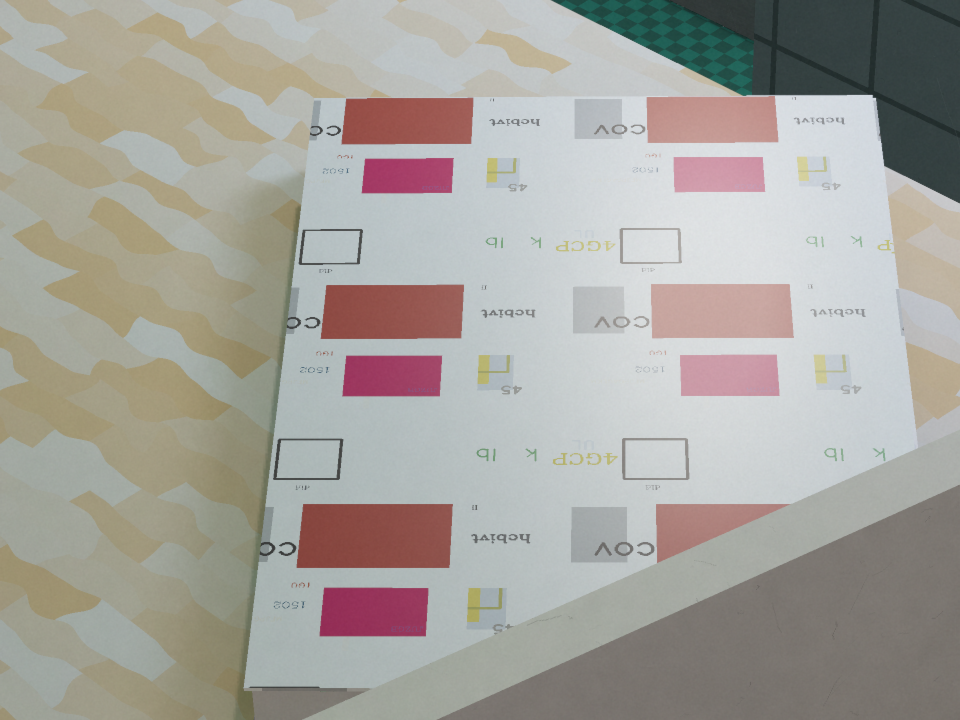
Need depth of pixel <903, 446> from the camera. About 0.756 m.
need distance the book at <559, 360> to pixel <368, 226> About 0.076 m apart.
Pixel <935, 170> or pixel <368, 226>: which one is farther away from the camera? Pixel <935, 170> is more distant.
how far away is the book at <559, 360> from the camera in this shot The depth is 0.784 m.
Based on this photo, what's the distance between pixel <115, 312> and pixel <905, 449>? Roughly 0.221 m in a straight line.
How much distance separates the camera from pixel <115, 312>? It's 0.838 m away.
